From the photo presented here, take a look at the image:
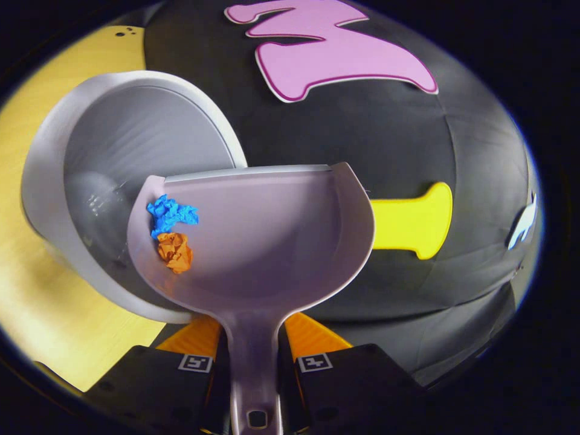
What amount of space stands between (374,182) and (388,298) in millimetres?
343

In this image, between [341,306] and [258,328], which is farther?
[341,306]

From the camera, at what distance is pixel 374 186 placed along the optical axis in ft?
1.091

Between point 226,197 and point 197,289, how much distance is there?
0.095m

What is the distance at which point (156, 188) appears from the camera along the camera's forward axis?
15.4cm

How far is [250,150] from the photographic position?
33.5cm

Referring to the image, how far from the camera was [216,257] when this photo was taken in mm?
146

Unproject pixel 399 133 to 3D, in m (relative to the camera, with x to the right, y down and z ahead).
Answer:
(0.204, -0.168, 0.276)

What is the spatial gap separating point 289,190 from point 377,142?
0.754 ft

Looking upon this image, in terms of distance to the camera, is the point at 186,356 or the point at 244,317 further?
the point at 244,317

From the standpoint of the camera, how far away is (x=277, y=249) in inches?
6.12

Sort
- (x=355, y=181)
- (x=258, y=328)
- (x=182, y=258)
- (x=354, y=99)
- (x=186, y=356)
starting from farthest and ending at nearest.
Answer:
1. (x=354, y=99)
2. (x=355, y=181)
3. (x=182, y=258)
4. (x=258, y=328)
5. (x=186, y=356)

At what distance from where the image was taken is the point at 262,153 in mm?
335

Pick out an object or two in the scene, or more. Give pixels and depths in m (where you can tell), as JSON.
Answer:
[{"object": "orange paper wad", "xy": [174, 252], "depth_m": 0.137}, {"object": "dustpan", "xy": [264, 241], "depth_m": 0.157}, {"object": "garbage bin", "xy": [46, 181]}, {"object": "blue paper wad", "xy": [170, 214], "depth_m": 0.144}, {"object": "yellow bench", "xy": [16, 290]}]

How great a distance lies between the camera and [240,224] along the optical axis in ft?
0.526

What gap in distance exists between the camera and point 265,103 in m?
0.289

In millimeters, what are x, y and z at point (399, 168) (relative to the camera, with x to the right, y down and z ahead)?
(208, -100, 308)

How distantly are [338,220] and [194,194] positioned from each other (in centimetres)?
13.8
